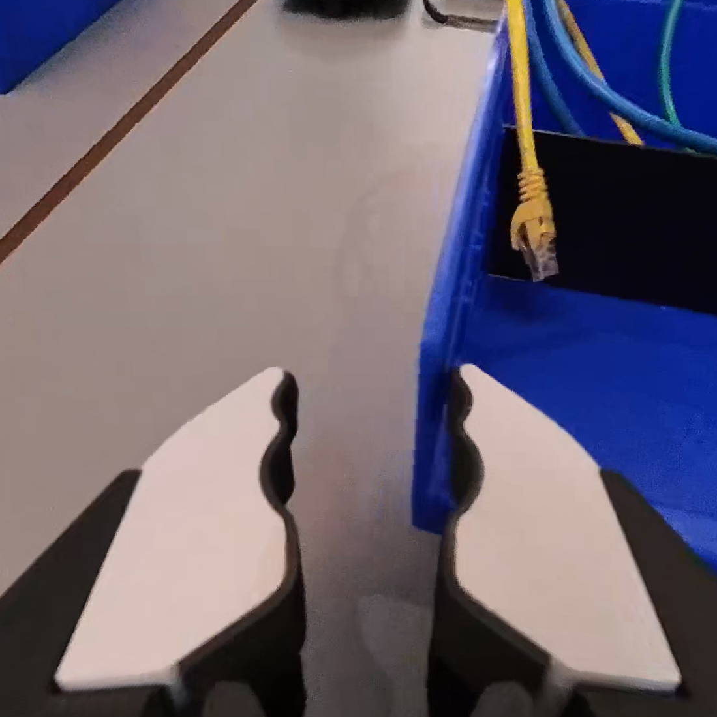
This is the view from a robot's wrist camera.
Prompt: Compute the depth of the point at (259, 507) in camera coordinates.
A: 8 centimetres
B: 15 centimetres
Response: A

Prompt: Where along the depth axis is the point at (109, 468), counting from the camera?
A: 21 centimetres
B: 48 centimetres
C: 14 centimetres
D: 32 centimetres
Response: A

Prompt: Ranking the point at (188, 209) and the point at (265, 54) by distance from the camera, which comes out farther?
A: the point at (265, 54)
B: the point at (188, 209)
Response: A

